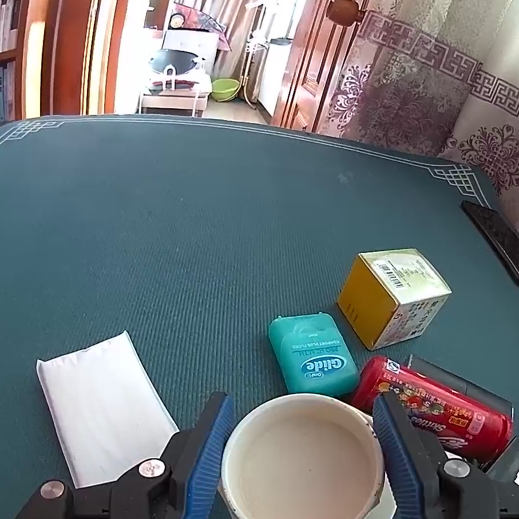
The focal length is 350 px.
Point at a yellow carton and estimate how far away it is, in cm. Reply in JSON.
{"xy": [390, 296], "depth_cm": 19.2}
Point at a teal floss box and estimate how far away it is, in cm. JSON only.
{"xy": [310, 351], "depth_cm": 18.5}
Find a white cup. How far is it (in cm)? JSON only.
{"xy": [307, 495], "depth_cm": 9.7}
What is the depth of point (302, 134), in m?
0.462
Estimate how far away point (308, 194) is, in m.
0.337
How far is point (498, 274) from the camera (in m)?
0.343
